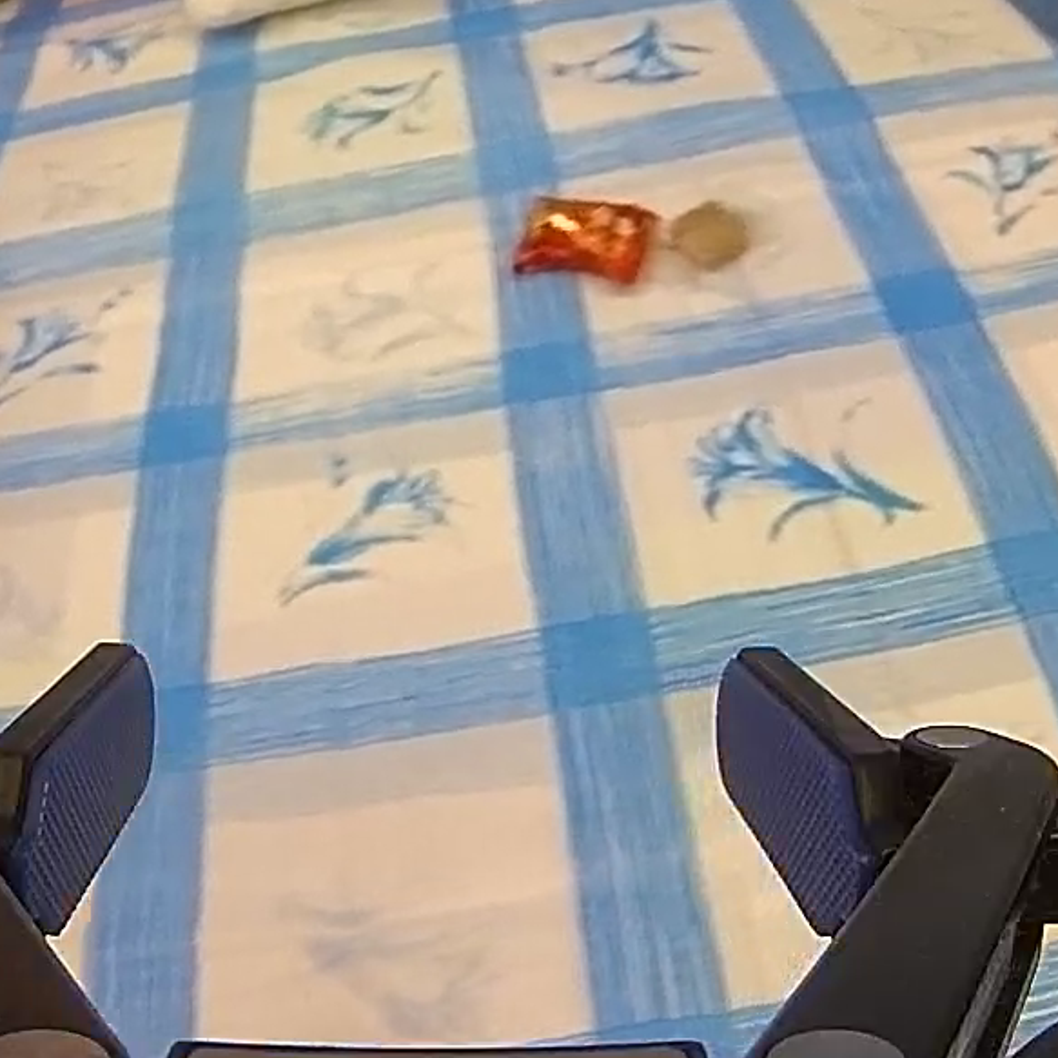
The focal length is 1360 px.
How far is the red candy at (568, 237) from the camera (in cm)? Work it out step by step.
Physical span ≈ 4.3 cm
Opposite edges: (523, 232), (649, 247)
Span in the image = √((649 - 523)² + (247 - 232)²) = 127 px
Distance from the camera = focal length · physical span / span in the image = 1360 · 4.3 / 127 = 46.0 cm
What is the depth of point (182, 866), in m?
0.32
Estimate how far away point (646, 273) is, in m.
0.45
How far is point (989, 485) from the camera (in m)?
0.35
